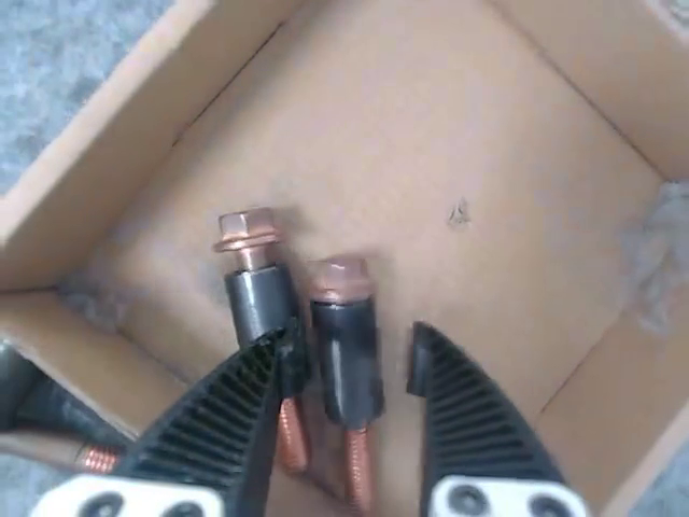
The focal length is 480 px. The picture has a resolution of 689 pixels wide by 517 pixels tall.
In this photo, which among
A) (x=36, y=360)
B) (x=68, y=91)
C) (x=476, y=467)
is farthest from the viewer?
(x=68, y=91)

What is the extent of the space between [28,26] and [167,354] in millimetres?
99

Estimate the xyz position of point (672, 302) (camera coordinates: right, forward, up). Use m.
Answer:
(0.101, 0.155, -0.014)

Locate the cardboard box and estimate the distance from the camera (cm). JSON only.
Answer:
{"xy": [109, 162], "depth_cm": 11.0}

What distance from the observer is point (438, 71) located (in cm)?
15.0

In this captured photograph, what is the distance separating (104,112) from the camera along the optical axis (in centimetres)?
9.8

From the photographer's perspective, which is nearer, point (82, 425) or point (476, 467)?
point (476, 467)

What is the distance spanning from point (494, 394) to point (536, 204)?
0.257 feet

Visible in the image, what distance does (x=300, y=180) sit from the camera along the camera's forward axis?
144mm

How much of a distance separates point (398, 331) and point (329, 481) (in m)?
0.051

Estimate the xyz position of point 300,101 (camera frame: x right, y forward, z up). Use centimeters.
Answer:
(-1.6, 14.4, 4.7)

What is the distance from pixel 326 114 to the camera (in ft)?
0.476

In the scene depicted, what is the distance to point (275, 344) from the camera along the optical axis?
4.62 inches

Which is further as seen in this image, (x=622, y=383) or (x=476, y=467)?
(x=622, y=383)

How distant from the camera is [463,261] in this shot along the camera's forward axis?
5.96 inches

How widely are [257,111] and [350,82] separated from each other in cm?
2.9

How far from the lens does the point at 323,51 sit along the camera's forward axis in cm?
14.5

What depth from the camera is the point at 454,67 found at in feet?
0.496
